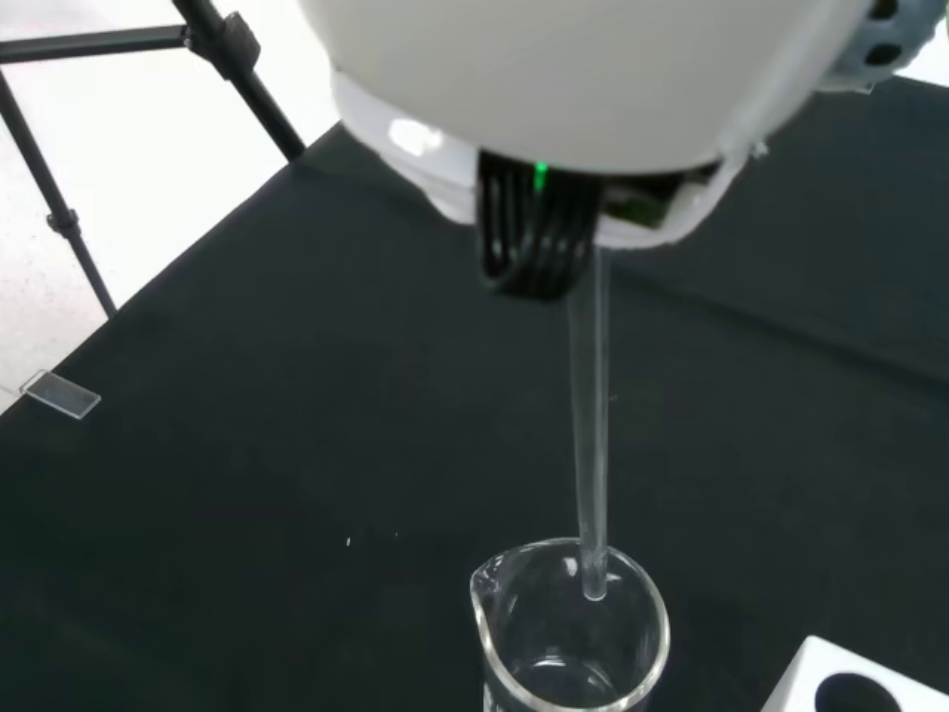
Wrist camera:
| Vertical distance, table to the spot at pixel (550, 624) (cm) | 4.3 |
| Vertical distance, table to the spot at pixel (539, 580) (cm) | 7.7 |
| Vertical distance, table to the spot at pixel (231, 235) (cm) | 0.0 |
